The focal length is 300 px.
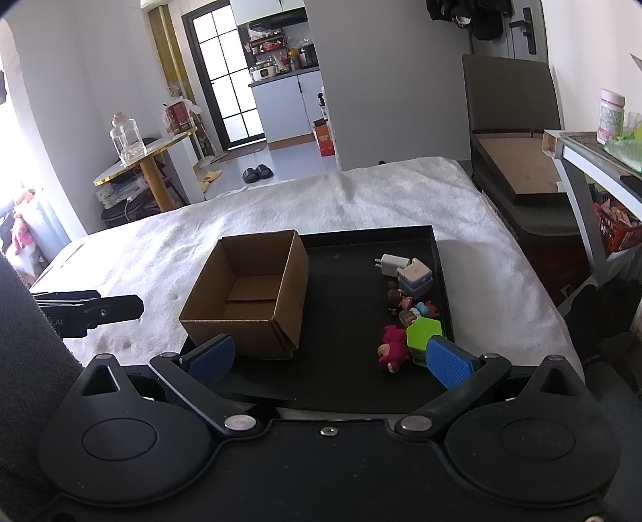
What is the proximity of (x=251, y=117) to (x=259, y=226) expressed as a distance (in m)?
3.07

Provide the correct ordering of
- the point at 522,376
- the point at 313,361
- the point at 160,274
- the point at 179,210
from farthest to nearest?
the point at 179,210, the point at 160,274, the point at 313,361, the point at 522,376

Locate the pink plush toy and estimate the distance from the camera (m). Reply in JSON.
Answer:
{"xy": [393, 349], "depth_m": 0.374}

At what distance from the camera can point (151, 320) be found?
555mm

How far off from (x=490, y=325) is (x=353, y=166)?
65.10 inches

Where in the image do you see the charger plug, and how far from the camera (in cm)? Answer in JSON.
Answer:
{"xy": [391, 265], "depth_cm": 49.7}

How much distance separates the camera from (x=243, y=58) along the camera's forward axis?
9.067 feet

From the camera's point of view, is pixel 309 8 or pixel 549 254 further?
pixel 309 8

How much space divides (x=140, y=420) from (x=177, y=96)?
3856mm

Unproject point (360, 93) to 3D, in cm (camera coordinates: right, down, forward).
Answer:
(18.5, -100.9, 157.1)

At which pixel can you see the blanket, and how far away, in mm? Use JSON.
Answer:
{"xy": [381, 193], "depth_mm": 777}

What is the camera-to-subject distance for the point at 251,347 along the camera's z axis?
405mm

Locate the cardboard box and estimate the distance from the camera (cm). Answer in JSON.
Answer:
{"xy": [249, 297], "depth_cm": 53.1}

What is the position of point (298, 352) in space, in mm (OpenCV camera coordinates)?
(-48, 135, 436)

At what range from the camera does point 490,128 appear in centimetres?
82.6

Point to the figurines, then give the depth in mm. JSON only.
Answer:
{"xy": [405, 307], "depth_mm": 445}

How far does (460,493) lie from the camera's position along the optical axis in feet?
0.12

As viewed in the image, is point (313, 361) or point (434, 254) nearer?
point (313, 361)

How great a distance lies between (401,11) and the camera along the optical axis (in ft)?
3.95

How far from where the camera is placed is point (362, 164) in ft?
6.12

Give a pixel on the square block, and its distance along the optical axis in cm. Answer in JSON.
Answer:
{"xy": [415, 279], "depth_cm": 44.4}

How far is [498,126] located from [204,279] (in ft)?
3.23

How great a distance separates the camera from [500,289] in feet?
1.42
